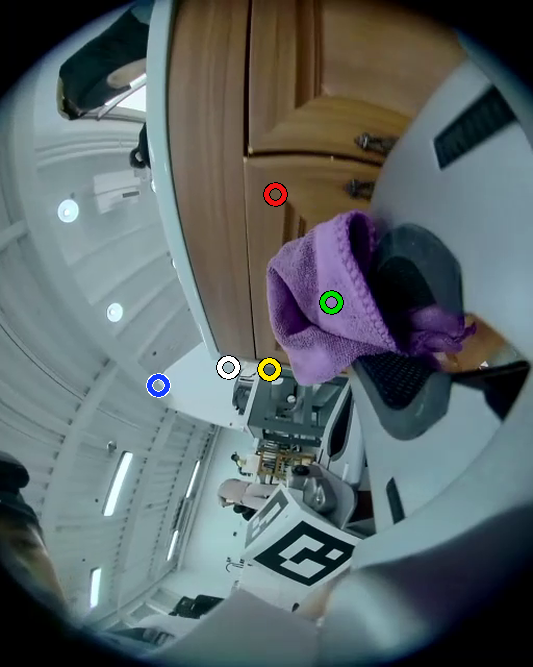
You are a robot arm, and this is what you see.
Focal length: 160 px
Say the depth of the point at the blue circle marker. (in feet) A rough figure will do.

8 ft

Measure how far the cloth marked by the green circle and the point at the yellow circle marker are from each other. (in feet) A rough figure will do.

3 ft

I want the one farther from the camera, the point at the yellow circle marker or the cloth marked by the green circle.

the point at the yellow circle marker

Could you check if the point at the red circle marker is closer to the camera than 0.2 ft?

no

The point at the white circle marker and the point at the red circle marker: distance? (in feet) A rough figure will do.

13 ft

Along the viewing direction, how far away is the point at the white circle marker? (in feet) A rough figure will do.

13 ft

